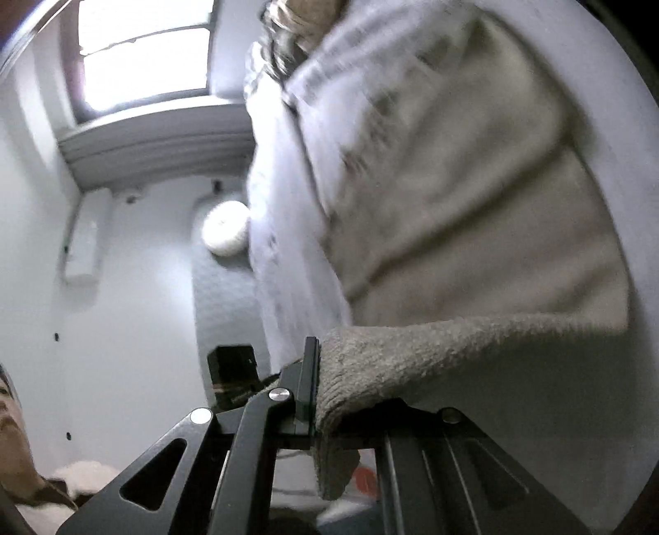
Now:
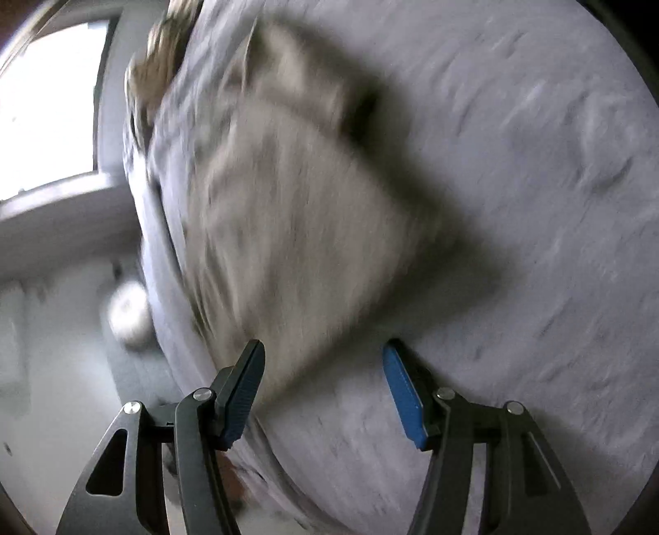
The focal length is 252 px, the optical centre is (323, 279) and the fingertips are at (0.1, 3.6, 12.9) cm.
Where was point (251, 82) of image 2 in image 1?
[468, 58]
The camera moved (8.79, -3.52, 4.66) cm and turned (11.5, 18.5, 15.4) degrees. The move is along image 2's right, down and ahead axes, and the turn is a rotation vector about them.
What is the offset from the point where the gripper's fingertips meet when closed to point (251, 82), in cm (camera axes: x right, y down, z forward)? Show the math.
Same point in image 1: (468, 58)
Lens distortion: too large to triangulate
Depth ≈ 15.3 cm
Right of the camera ≈ -5.9 cm
Down from the camera ≈ -16.3 cm
Offset = (right, down, depth) − fingertips = (-5.9, -16.3, 15.3) − (0.1, 3.6, 12.9) = (-6.0, -19.9, 2.4) cm
Between the fingers? no
